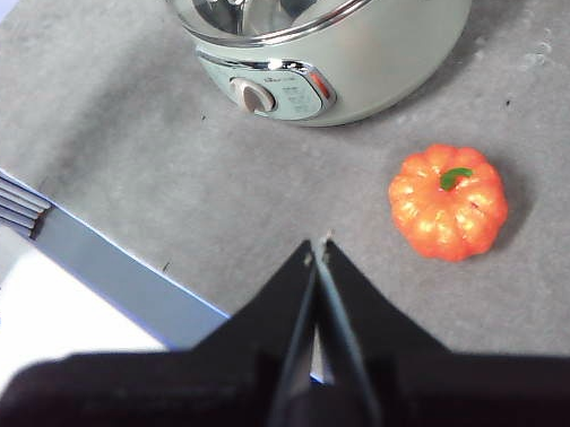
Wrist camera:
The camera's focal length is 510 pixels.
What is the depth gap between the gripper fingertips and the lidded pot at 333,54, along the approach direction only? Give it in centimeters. roughly 24.6 centimeters
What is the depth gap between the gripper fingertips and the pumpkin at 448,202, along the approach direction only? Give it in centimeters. roughly 19.0 centimeters
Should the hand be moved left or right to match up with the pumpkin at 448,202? right
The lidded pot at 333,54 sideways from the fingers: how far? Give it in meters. 0.011 meters to the right
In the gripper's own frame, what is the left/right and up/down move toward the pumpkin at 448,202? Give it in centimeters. 8.8 centimeters to the right / 8.1 centimeters down
